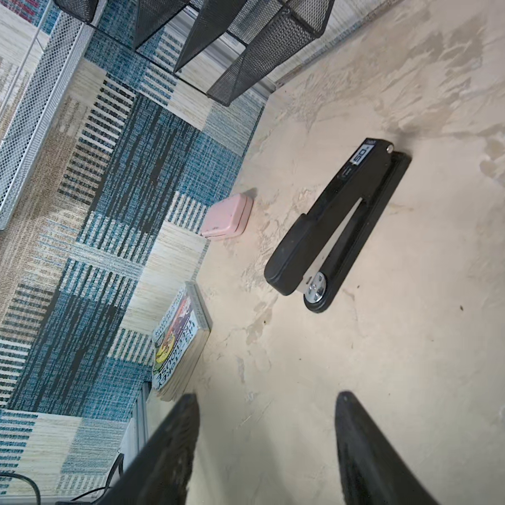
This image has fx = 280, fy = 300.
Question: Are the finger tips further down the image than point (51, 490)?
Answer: No.

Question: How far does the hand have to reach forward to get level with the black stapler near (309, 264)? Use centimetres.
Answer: 15.0 centimetres.

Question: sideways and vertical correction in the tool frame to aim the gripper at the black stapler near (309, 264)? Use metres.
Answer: Right: 0.039 metres / down: 0.033 metres.

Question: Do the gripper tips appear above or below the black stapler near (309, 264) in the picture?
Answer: Below.

